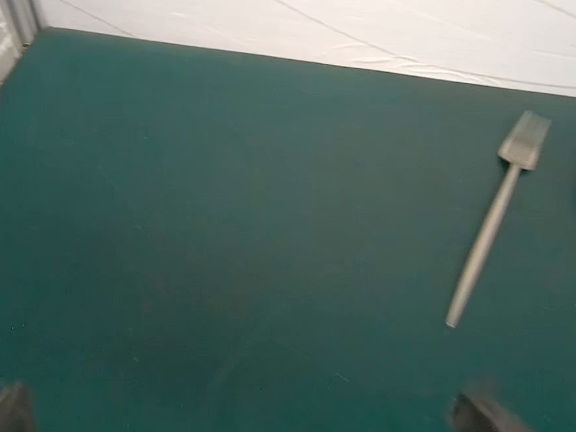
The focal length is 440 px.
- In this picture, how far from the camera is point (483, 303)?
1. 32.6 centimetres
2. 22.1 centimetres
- 1. 32.6 centimetres
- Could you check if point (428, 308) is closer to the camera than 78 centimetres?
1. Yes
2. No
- 1. Yes
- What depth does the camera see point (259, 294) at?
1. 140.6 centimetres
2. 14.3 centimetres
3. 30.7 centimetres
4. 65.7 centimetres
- 3. 30.7 centimetres
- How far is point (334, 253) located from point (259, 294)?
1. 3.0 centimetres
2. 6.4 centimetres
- 2. 6.4 centimetres
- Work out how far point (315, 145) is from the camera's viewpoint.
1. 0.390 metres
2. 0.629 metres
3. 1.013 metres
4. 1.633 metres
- 1. 0.390 metres
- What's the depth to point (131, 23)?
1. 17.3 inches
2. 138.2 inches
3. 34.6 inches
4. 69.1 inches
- 1. 17.3 inches
